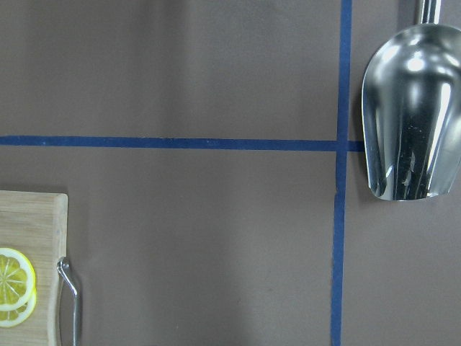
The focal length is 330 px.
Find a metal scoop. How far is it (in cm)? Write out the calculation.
Position in the image: (412, 79)
Edges: (411, 27), (411, 199)
Size in pixels = 199 - 27 = 172 px
Actual size ≈ 14.2 cm
Depth = focal length × actual size / size in pixels = 330 × 14.2 / 172 = 27.2 cm
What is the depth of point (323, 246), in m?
0.312
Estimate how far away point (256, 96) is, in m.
0.312
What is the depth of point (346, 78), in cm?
30.7
